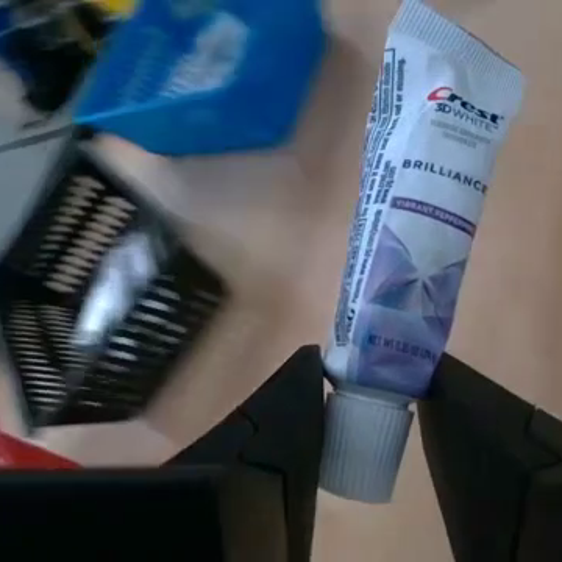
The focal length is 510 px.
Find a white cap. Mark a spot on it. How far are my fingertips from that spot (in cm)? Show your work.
Where the fingertips would meet: at (372, 374), depth ~ 11.0 cm
White cap: at (366, 445), depth ~ 9.0 cm
Ahead = object depth - fingertip depth = 9.0 - 11.0 = -2.0 cm
Right of the fingertips ~ -0.3 cm
Down from the fingertips ~ 1.0 cm
Distance = sqrt(ahead**2 + right**2 + down**2) = sqrt((-2.0)**2 + (-0.3)**2 + 1.0**2) = 2.3 cm
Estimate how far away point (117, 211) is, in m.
0.339
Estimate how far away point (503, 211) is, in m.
0.198
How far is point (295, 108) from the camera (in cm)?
29.6
